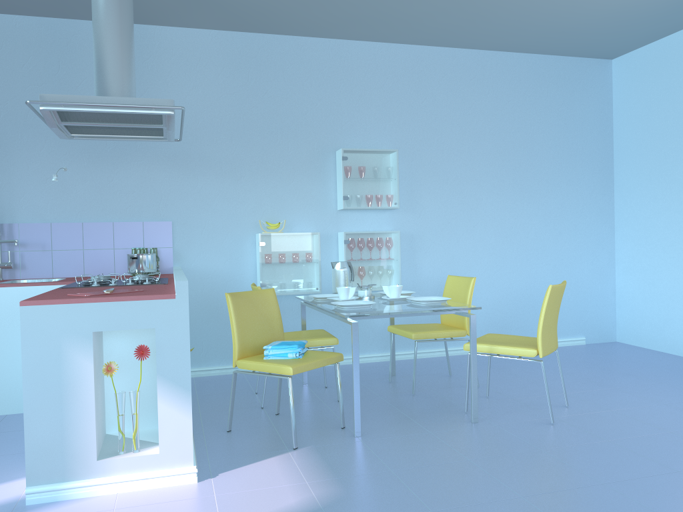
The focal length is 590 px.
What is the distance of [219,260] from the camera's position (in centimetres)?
430

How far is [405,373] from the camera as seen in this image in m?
4.22

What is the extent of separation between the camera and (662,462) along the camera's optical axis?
243cm

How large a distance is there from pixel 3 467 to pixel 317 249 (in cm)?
240

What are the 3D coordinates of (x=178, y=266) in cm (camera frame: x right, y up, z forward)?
(-116, -7, 422)

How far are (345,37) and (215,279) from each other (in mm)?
2067

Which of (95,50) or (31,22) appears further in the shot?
(31,22)

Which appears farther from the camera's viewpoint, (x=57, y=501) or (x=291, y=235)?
(x=291, y=235)

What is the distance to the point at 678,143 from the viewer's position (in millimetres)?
4526

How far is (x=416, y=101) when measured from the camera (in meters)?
4.72

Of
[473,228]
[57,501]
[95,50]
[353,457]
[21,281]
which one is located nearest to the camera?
[57,501]

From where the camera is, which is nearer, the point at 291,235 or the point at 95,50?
the point at 95,50

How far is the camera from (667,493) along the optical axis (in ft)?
7.02

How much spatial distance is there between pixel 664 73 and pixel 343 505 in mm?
4267

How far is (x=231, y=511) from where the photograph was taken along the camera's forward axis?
2081 millimetres

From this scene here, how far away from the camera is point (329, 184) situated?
4.53 metres

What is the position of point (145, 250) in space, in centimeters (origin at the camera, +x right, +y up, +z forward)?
(-131, 4, 396)

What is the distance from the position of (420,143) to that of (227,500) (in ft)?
10.8

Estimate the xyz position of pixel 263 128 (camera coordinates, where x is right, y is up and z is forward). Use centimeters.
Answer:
(-58, 95, 438)

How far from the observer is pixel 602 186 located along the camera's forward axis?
17.1 feet

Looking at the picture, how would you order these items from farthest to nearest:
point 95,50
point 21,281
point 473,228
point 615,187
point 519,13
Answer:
point 615,187 > point 473,228 > point 519,13 > point 21,281 > point 95,50

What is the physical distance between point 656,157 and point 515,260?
4.48 ft

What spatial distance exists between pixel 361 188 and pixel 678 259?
251cm
